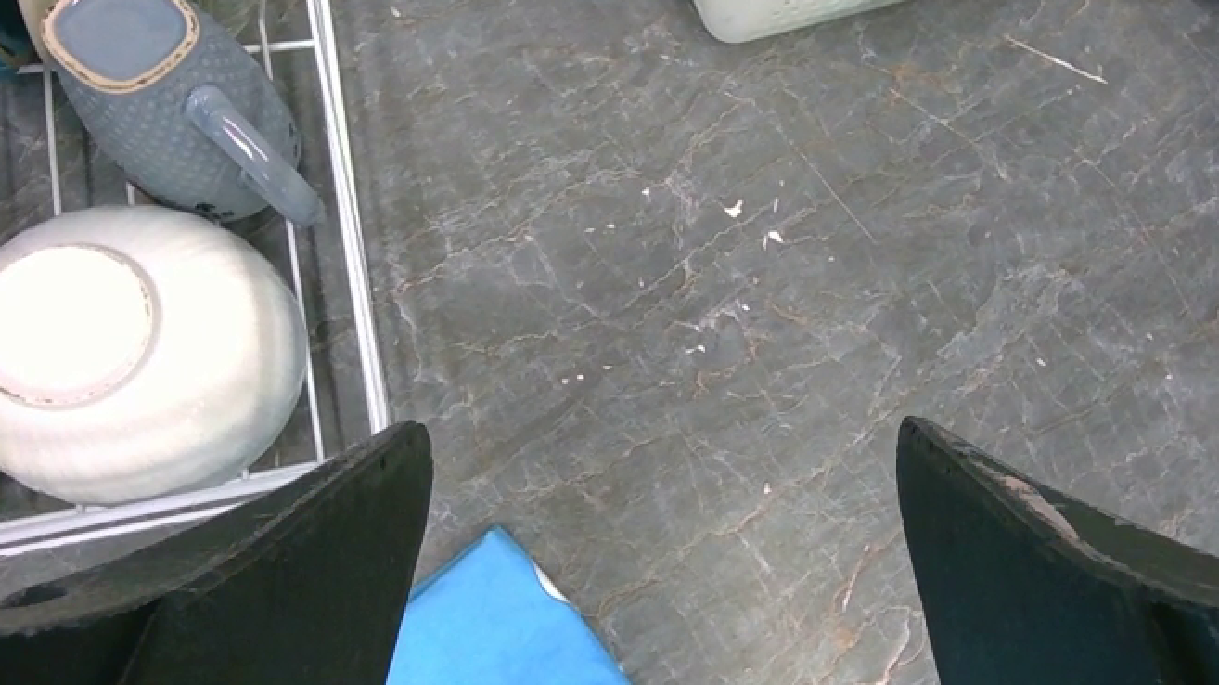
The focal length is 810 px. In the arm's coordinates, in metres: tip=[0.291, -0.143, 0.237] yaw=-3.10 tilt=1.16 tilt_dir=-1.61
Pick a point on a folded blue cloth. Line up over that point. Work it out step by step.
Folded blue cloth: pixel (492, 672)
Where the gripper would land: (578, 514)
Gap right in the image ≈ -0.035 m
Gap up in the image ≈ -0.066 m
Image right, in the arm's axes = (cos(yaw), sin(yaw)) = (cos(-3.10), sin(-3.10)) = (-0.999, -0.042)
Image up, in the arm's axes = (-sin(yaw), cos(yaw)) = (0.042, -0.999)
Move = gap right × image right + gap up × image up = -0.035 × (-0.999, -0.042) + (-0.066) × (0.042, -0.999) = (0.032, 0.067) m
Goal = tip + move = (0.291, -0.143) + (0.032, 0.067) = (0.323, -0.076) m
Length of the move = √(0.032² + 0.067²) = 0.074 m
Lined up before the move (within 0.02 m)? 0.074 ≥ 0.02, so no
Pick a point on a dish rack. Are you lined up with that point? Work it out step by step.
Dish rack: pixel (346, 225)
Where the gripper would land: (578, 514)
Gap right in the image ≈ -0.099 m
Gap up in the image ≈ 0.106 m
Image right, in the arm's axes = (cos(yaw), sin(yaw)) = (cos(-3.10), sin(-3.10)) = (-0.999, -0.042)
Image up, in the arm's axes = (-sin(yaw), cos(yaw)) = (0.042, -0.999)
Move = gap right × image right + gap up × image up = -0.099 × (-0.999, -0.042) + 0.106 × (0.042, -0.999) = (0.103, -0.102) m
Goal = tip + move = (0.291, -0.143) + (0.103, -0.102) = (0.394, -0.245) m
Length of the move = √(0.103² + (-0.102)²) = 0.145 m
Lined up (within 0.02 m)? 0.145 ≥ 0.02, so no
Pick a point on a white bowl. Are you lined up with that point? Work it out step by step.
White bowl: pixel (123, 357)
Where the gripper would land: (578, 514)
Gap right in the image ≈ -0.155 m
Gap up in the image ≈ 0.042 m
Image right, in the arm's axes = (cos(yaw), sin(yaw)) = (cos(-3.10), sin(-3.10)) = (-0.999, -0.042)
Image up, in the arm's axes = (-sin(yaw), cos(yaw)) = (0.042, -0.999)
Move = gap right × image right + gap up × image up = -0.155 × (-0.999, -0.042) + 0.042 × (0.042, -0.999) = (0.157, -0.035) m
Goal = tip + move = (0.291, -0.143) + (0.157, -0.035) = (0.448, -0.178) m
Length of the move = √(0.157² + (-0.035)²) = 0.161 m
Lined up (within 0.02 m)? 0.161 ≥ 0.02, so no
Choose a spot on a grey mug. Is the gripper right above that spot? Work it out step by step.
Grey mug: pixel (171, 86)
Where the gripper would land: (578, 514)
Gap right in the image ≈ -0.146 m
Gap up in the image ≈ 0.129 m
Image right, in the arm's axes = (cos(yaw), sin(yaw)) = (cos(-3.10), sin(-3.10)) = (-0.999, -0.042)
Image up, in the arm's axes = (-sin(yaw), cos(yaw)) = (0.042, -0.999)
Move = gap right × image right + gap up × image up = -0.146 × (-0.999, -0.042) + 0.129 × (0.042, -0.999) = (0.151, -0.123) m
Goal = tip + move = (0.291, -0.143) + (0.151, -0.123) = (0.442, -0.266) m
Length of the move = √(0.151² + (-0.123)²) = 0.195 m
Lined up (within 0.02 m)? 0.195 ≥ 0.02, so no
